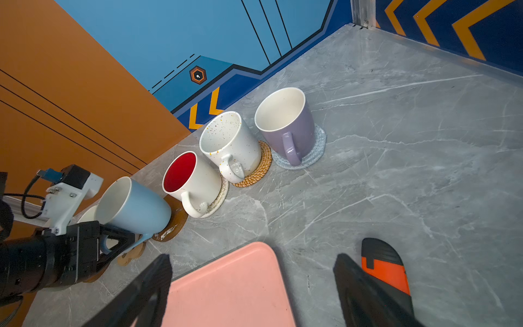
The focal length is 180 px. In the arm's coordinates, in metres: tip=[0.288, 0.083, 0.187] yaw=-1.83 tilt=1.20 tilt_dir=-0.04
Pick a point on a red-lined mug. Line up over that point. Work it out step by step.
Red-lined mug: pixel (195, 181)
Spot straight below the gripper: (327, 290)
Offset right in the image ≈ -0.171 m
Offset up in the image ≈ 0.153 m
Image right, in the arm's axes = (cos(yaw), sin(yaw)) = (cos(-1.83), sin(-1.83)) = (-0.256, -0.967)
Image up, in the arm's axes = (-sin(yaw), cos(yaw)) = (0.967, -0.256)
Move = offset right * image right + offset up * image up = -0.171 * (-0.256, -0.967) + 0.153 * (0.967, -0.256) = (0.192, 0.126) m
Target = tip + move = (0.288, 0.083) + (0.192, 0.126) = (0.480, 0.209) m
Length of the move = sqrt(0.192^2 + 0.126^2) = 0.230 m
Lined up before the move (within 0.02 m)? 0.230 >= 0.02, so no
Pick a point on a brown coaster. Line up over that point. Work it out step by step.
Brown coaster: pixel (174, 227)
Spot straight below the gripper: (327, 290)
Offset right in the image ≈ -0.279 m
Offset up in the image ≈ 0.116 m
Image right, in the arm's axes = (cos(yaw), sin(yaw)) = (cos(-1.83), sin(-1.83)) = (-0.256, -0.967)
Image up, in the arm's axes = (-sin(yaw), cos(yaw)) = (0.967, -0.256)
Move = offset right * image right + offset up * image up = -0.279 * (-0.256, -0.967) + 0.116 * (0.967, -0.256) = (0.184, 0.240) m
Target = tip + move = (0.288, 0.083) + (0.184, 0.240) = (0.472, 0.323) m
Length of the move = sqrt(0.184^2 + 0.240^2) = 0.302 m
Lined up before the move (within 0.02 m)? 0.302 >= 0.02, so no
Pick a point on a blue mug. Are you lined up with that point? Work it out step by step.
Blue mug: pixel (135, 206)
Spot straight below the gripper: (327, 290)
Offset right in the image ≈ -0.271 m
Offset up in the image ≈ 0.120 m
Image right, in the arm's axes = (cos(yaw), sin(yaw)) = (cos(-1.83), sin(-1.83)) = (-0.256, -0.967)
Image up, in the arm's axes = (-sin(yaw), cos(yaw)) = (0.967, -0.256)
Move = offset right * image right + offset up * image up = -0.271 * (-0.256, -0.967) + 0.120 * (0.967, -0.256) = (0.185, 0.231) m
Target = tip + move = (0.288, 0.083) + (0.185, 0.231) = (0.473, 0.314) m
Length of the move = sqrt(0.185^2 + 0.231^2) = 0.296 m
Lined up (within 0.02 m)? 0.296 >= 0.02, so no
